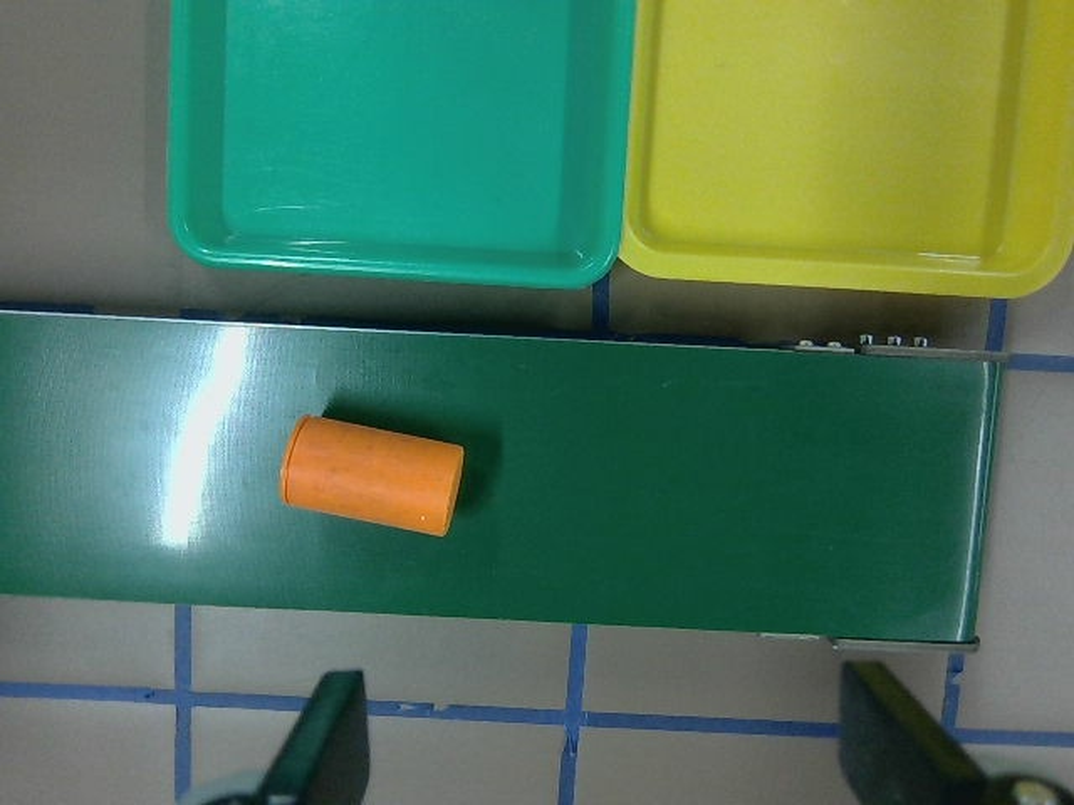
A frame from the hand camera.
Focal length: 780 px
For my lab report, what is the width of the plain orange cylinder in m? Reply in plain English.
Around 0.04 metres, I'd say.

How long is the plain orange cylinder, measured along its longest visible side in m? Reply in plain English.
I'd say 0.09 metres.

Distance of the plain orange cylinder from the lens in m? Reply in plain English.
Roughly 0.37 metres.

